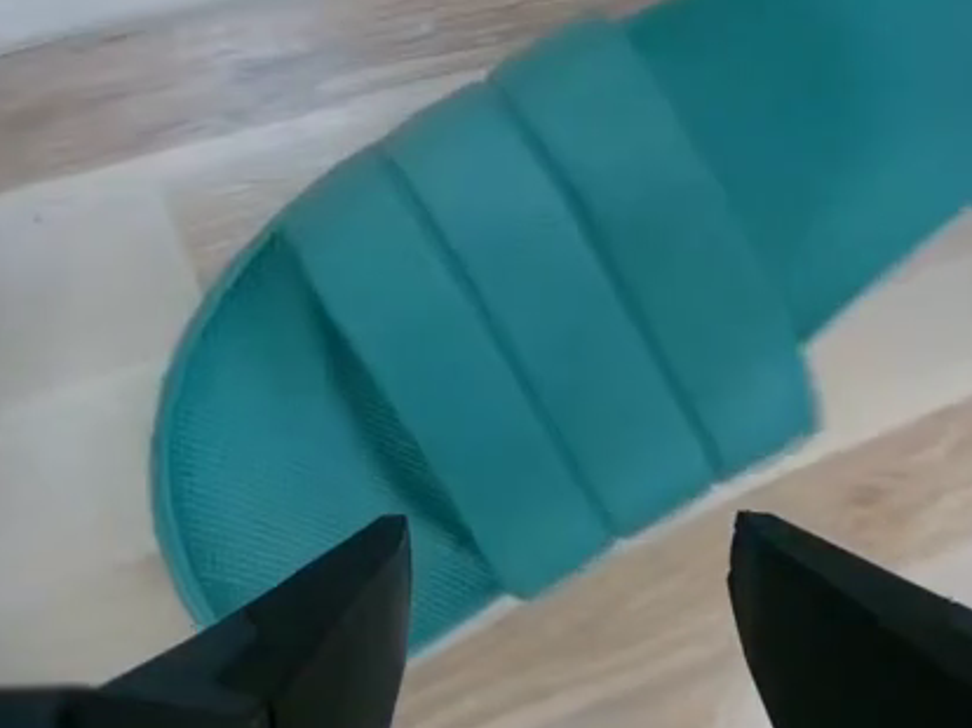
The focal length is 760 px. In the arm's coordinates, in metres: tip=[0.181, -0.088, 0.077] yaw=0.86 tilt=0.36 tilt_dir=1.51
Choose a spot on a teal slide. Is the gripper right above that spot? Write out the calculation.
Teal slide: pixel (489, 358)
Spot straight below the gripper: (481, 471)
Gap right in the image ≈ 0.001 m
Gap up in the image ≈ 0.025 m
Image right, in the arm's axes = (cos(yaw), sin(yaw)) = (cos(0.86), sin(0.86)) = (0.652, 0.758)
Image up, in the arm's axes = (-sin(yaw), cos(yaw)) = (-0.758, 0.652)
Move = gap right × image right + gap up × image up = 0.001 × (0.652, 0.758) + 0.025 × (-0.758, 0.652) = (-0.018, 0.017) m
Target = tip + move = (0.181, -0.088) + (-0.018, 0.017) = (0.163, -0.071) m
Distance to move = √((-0.018)² + 0.017²) = 0.025 m
Lined up (within 0.02 m)? 0.025 ≥ 0.02, so no
